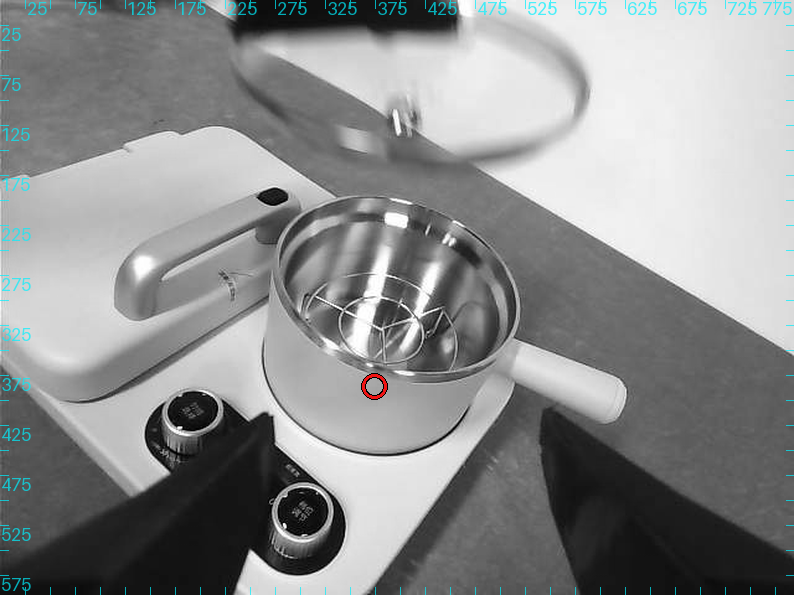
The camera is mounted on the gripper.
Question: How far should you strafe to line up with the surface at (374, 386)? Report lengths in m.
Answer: 0.018 meters left

